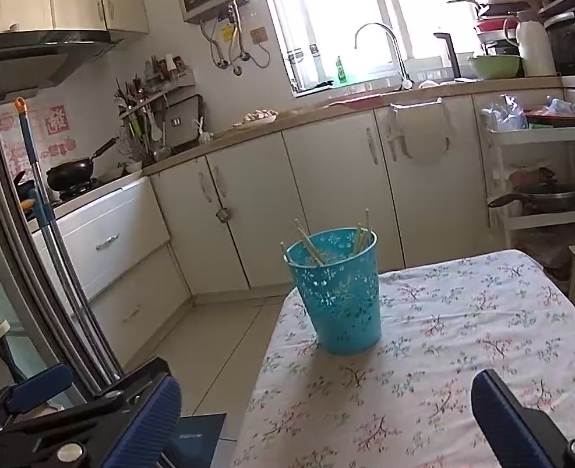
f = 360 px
For the point at (x=459, y=240) versus the point at (x=72, y=285), the deeper object is the point at (x=459, y=240).
The vector from the point at (x=398, y=398) to the point at (x=116, y=224) has a length of 1362 millimetres.
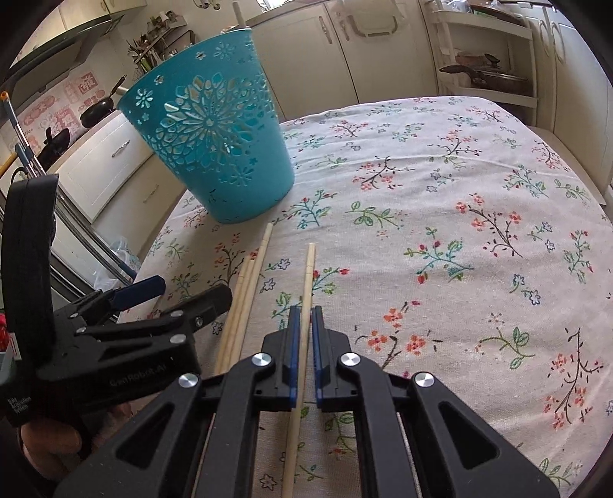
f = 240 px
For the point at (x=325, y=208) versus the point at (x=301, y=280), the deeper object is the point at (x=325, y=208).
The vector from the point at (x=400, y=397) to the point at (x=301, y=280) has a length of 100 millimetres.
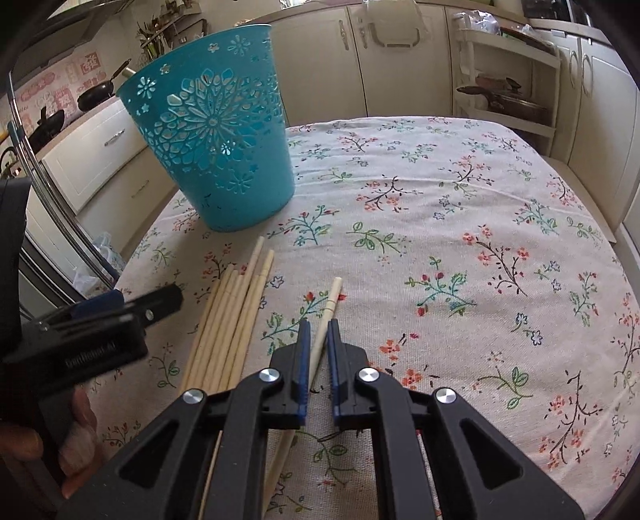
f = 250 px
For the point at (x=303, y=373) versus the point at (x=300, y=99), the deeper object is the point at (x=300, y=99).
The vector from the point at (x=290, y=423) to the point at (x=230, y=270) has a length of 132 millimetres.
